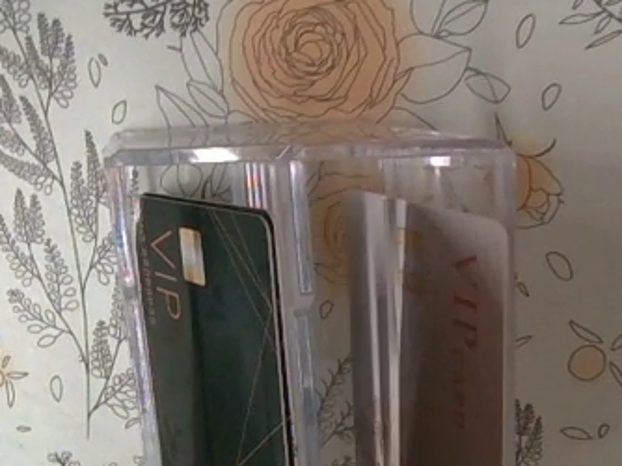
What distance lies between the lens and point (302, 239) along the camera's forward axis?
0.122 meters

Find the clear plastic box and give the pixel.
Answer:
[308,157]

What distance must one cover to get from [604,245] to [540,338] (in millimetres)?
27

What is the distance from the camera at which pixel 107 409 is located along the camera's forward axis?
7.35 inches

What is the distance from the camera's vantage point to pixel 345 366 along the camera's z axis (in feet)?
0.583

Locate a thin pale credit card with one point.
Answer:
(382, 347)

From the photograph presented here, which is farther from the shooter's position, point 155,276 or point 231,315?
point 155,276

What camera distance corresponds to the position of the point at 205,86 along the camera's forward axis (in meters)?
0.169

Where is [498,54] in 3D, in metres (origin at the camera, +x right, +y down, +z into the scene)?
(0.042, -0.040, 0.161)

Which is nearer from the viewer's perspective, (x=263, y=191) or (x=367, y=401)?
(x=263, y=191)

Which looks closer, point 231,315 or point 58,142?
point 231,315

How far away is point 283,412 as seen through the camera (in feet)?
0.426

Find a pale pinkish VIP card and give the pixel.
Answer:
(470, 347)

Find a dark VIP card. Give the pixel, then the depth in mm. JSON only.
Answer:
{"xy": [215, 366], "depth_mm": 147}

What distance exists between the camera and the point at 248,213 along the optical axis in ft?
0.420

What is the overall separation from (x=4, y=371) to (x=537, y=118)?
14.3 centimetres

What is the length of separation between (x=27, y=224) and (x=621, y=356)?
147mm

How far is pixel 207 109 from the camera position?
17.0cm

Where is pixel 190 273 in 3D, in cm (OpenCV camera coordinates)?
(-2.4, 0.8, 14.8)

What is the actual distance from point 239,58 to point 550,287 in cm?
9.0

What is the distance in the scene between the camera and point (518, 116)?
0.534 feet
